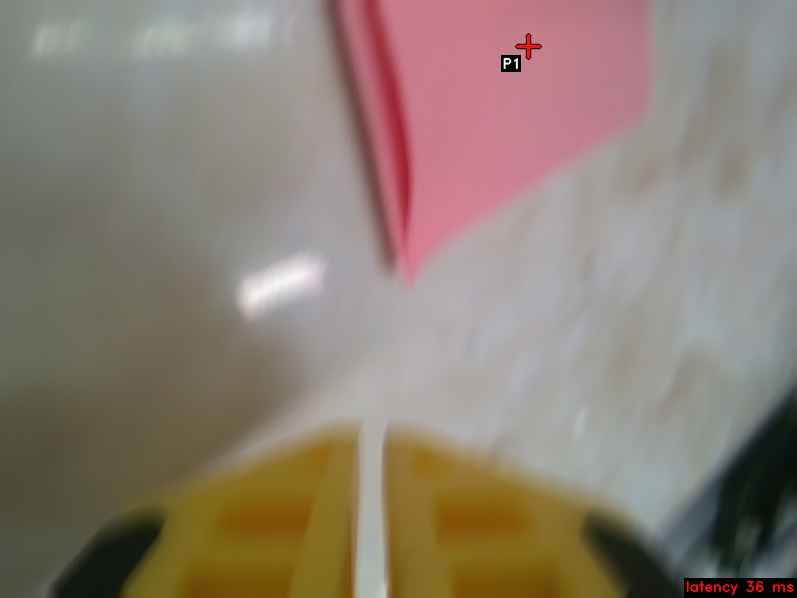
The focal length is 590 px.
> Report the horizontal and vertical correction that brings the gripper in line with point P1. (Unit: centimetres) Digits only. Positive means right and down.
(3.2, -5.6)
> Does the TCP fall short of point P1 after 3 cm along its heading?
yes
